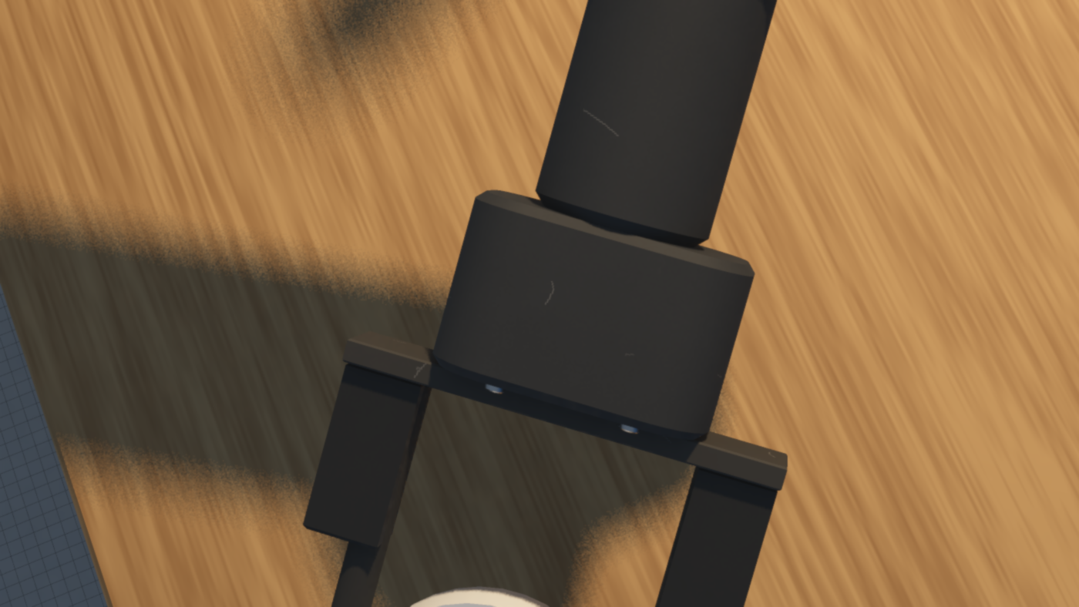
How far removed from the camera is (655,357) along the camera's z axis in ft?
1.48

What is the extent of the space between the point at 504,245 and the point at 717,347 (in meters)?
0.06

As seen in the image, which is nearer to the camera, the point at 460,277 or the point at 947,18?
the point at 460,277

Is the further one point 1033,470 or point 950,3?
point 950,3

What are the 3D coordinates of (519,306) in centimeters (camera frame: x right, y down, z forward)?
(-0.5, 0.1, 45.4)

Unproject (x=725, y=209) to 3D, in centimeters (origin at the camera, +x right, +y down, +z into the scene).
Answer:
(6.1, -3.0, 62.3)

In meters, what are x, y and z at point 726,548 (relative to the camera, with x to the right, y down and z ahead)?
(0.045, 0.059, 0.465)

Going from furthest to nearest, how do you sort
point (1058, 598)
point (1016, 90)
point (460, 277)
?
point (1016, 90) → point (1058, 598) → point (460, 277)

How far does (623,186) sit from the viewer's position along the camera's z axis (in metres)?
0.45

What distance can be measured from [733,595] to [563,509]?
0.13 m

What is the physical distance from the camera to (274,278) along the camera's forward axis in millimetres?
623

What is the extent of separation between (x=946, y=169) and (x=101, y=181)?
279 mm

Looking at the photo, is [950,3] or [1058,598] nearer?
[1058,598]

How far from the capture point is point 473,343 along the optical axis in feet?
1.50

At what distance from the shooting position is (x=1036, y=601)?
0.58 metres

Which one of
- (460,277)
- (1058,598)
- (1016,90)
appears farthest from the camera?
(1016,90)

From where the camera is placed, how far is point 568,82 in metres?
0.46

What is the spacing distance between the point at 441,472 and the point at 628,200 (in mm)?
176

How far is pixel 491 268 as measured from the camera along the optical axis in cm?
45.5

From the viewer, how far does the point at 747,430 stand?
59.9 centimetres

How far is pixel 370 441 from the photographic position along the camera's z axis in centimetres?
47.5
